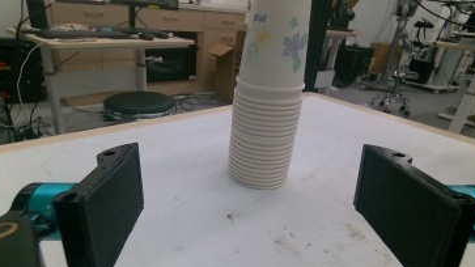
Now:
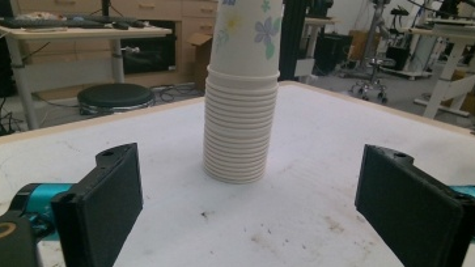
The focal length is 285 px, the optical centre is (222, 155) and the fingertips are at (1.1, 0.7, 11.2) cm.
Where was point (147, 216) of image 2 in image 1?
[176, 215]
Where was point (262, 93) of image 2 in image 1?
[287, 104]
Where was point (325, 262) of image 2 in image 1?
[346, 266]
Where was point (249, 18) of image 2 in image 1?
[278, 34]
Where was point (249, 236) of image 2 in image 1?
[272, 238]
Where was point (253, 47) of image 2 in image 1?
[281, 61]
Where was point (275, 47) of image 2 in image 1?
[301, 61]
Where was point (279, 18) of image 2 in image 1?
[306, 34]
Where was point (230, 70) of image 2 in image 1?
[258, 81]
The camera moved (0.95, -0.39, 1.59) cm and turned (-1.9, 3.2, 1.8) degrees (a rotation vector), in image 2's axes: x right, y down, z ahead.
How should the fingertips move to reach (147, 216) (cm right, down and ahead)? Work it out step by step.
Match in image 1: (176, 215)
Lens distortion: small
With the camera's turn undone = (176, 215) rotated by (1.9, -3.2, -1.8) degrees = (162, 207)
Disparity in x = 162 − 147 = 15 px
Pixels from centre = 162 − 222 = -60 px
Depth = (focal length × move right − pixels from centre × move ahead) ÷ disparity = (285 × 0.95 − (-60) × 1.59) ÷ 15 = (270.75 − (-95.4)) ÷ 15 = 366.15 ÷ 15 = 24.4 cm
Right of the camera = (x − centre x) × depth ÷ focal length = (147 − 222) × 24.4 ÷ 285 = -6.4 cm
Down from the camera = (y − centre y) × depth ÷ focal length = (216 − 155) × 24.4 ÷ 285 = 5.2 cm
From the fingertips = (right, down, depth) − fingertips = (-6.4, 5.2, 24.4) − (1.1, 0.7, 11.2) = (-7.5, 4.5, 13.2) cm
Between the fingers? no
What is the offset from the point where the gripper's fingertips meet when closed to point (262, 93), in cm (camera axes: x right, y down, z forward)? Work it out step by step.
Match in image 1: (287, 104)
Lens distortion: small
With the camera's turn undone = (287, 104) rotated by (1.9, -3.2, -1.8) degrees = (269, 93)
Disparity in x = 269 − 262 = 7 px, too small to triangulate
Estimated depth ≈ 26.0 cm
Right of the camera = (x − centre x) × depth ÷ focal length = (262 − 222) × 26.0 ÷ 285 = 3.6 cm
Down from the camera = (y − centre y) × depth ÷ focal length = (93 − 155) × 26.0 ÷ 285 = -5.7 cm
From the fingertips = (right, down, depth) − fingertips = (3.6, -5.7, 26.0) − (1.1, 0.7, 11.2) = (2.5, -6.4, 14.8) cm
Between the fingers? no
